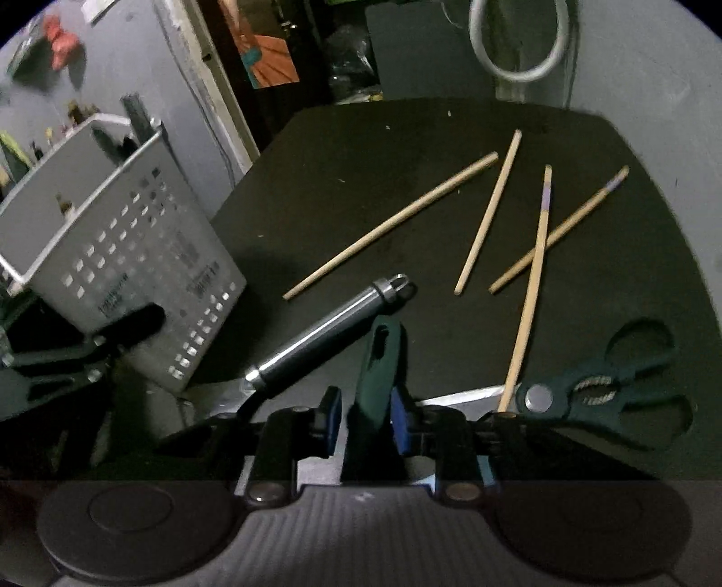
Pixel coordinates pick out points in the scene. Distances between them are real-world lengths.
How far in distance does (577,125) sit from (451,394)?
0.39m

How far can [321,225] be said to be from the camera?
273 millimetres

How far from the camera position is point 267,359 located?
187 mm

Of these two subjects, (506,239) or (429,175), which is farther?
(429,175)

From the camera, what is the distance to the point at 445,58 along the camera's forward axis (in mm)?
768

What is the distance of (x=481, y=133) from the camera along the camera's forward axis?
0.32m

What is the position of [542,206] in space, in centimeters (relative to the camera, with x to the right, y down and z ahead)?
(13.8, -8.4, 22.3)

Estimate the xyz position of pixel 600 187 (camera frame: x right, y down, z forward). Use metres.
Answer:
(0.220, -0.119, 0.239)

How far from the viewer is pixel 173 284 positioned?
0.560 feet

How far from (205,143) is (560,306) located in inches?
38.45

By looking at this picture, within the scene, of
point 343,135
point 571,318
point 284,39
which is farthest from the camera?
point 284,39

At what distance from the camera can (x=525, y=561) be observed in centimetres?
3.3

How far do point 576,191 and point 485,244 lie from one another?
119 mm

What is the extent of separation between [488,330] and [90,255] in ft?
0.71

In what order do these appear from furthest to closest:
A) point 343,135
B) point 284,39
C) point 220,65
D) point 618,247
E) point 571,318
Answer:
1. point 284,39
2. point 220,65
3. point 343,135
4. point 618,247
5. point 571,318

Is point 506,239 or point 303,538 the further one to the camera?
point 506,239

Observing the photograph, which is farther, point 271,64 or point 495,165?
point 271,64

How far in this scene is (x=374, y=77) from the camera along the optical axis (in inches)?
51.77

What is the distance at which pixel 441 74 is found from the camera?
82.2cm

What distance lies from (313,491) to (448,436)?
4.4 centimetres

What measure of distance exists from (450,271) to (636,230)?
0.574 feet

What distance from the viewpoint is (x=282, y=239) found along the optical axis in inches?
10.79

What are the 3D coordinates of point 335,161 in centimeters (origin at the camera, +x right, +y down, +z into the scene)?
(-3.2, -16.6, 33.5)
